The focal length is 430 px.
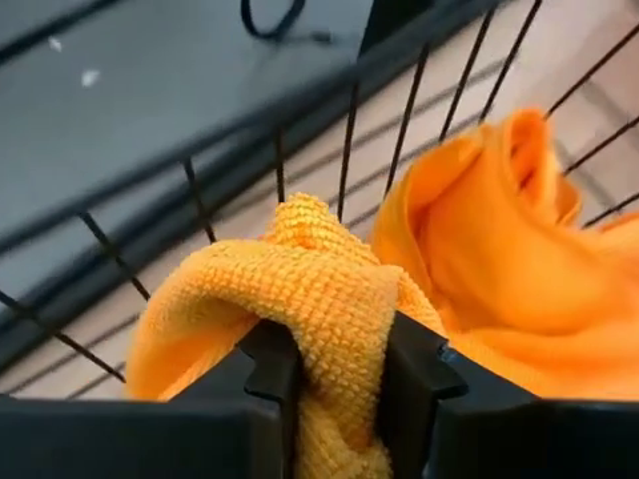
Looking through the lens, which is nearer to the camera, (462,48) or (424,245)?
(424,245)

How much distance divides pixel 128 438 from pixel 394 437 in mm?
54

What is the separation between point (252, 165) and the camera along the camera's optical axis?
242 millimetres

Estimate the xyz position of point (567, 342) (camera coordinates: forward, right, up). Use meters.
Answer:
(0.182, 0.101, -0.042)

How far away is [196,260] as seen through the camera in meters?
0.091

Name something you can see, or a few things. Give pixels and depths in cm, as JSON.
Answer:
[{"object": "orange towel", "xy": [330, 313], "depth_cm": 7.6}]

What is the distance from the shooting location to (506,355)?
19.1 cm

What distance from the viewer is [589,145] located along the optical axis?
0.986ft

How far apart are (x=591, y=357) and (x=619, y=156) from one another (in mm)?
183

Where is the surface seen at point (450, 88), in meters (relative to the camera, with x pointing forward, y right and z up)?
(0.304, 0.089, 0.104)

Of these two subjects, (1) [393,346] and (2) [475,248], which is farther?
(2) [475,248]

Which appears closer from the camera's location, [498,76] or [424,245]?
[424,245]

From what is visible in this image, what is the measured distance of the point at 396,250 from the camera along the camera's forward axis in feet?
0.697

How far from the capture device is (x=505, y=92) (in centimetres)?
30.9

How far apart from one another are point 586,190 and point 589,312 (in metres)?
0.138

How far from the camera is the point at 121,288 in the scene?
0.717ft

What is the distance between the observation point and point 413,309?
9.7cm

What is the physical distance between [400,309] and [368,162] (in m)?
0.188
